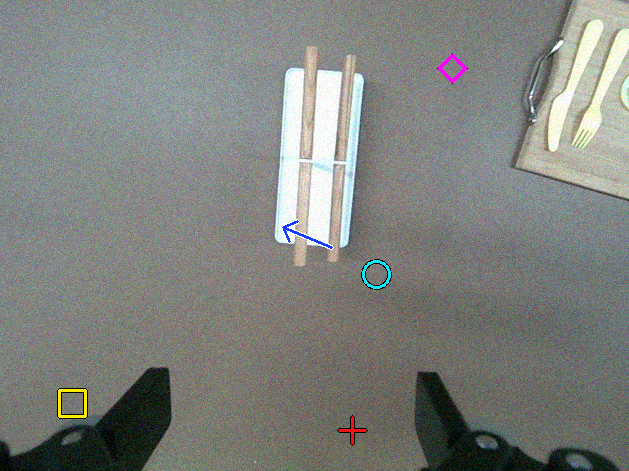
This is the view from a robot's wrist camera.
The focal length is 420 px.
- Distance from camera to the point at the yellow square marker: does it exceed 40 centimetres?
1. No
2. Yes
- 2. Yes
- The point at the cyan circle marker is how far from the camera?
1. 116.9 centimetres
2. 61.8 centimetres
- 2. 61.8 centimetres
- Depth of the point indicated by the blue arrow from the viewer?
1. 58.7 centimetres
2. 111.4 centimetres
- 1. 58.7 centimetres
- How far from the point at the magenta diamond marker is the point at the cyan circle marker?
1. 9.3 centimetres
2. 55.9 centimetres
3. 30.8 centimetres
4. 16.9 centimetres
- 3. 30.8 centimetres
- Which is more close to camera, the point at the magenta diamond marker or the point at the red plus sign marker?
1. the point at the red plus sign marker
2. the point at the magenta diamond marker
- 2. the point at the magenta diamond marker
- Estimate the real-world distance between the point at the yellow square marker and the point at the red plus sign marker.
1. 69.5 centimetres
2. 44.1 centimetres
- 2. 44.1 centimetres
